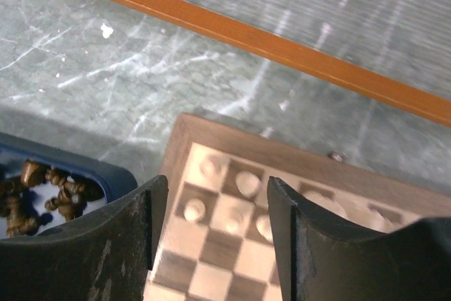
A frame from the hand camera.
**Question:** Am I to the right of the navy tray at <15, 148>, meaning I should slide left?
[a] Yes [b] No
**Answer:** a

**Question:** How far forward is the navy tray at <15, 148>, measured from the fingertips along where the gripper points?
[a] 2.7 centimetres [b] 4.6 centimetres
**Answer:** b

